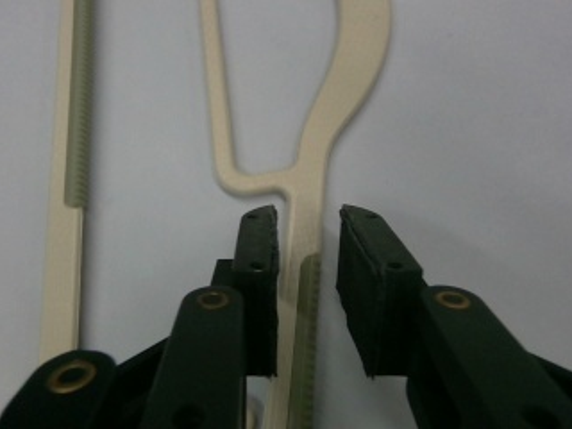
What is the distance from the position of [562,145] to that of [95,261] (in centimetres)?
14.5

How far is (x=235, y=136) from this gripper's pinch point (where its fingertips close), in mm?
40

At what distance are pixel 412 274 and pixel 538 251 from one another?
2.48 inches

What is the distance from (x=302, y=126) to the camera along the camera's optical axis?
130 millimetres

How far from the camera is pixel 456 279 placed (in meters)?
0.110

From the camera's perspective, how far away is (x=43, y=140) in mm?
136

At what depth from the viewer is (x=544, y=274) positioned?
110 mm

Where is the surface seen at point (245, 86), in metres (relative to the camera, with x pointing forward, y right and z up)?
(0.136, -0.014, 0.045)

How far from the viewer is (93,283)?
103mm

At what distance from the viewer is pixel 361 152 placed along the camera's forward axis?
12.6cm

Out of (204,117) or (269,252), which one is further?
(204,117)

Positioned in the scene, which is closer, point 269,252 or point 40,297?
point 269,252

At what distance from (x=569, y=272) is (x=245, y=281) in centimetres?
9.4

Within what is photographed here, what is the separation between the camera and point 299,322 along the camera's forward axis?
94 mm

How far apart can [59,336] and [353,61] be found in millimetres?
122

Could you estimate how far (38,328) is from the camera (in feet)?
0.356

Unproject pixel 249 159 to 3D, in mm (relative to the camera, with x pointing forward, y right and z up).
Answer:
(111, -11, 16)

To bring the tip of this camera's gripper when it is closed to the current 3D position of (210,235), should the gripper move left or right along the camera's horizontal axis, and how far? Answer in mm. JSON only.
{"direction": "left", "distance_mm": 26}

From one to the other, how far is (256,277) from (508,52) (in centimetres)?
12.0

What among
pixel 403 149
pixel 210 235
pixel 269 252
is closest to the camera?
pixel 269 252

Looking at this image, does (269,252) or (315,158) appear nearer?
(269,252)

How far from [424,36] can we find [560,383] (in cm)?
11.6

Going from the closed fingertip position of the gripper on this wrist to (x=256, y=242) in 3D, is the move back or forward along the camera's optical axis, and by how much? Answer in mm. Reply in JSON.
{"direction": "back", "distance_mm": 30}

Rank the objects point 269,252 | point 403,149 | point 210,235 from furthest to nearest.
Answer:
point 403,149
point 210,235
point 269,252

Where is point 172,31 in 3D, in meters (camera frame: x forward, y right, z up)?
(0.146, -0.043, 0.070)

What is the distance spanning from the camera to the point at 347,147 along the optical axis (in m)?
0.127

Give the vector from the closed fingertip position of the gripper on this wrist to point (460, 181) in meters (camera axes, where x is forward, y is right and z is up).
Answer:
(0.007, 0.048, 0.017)
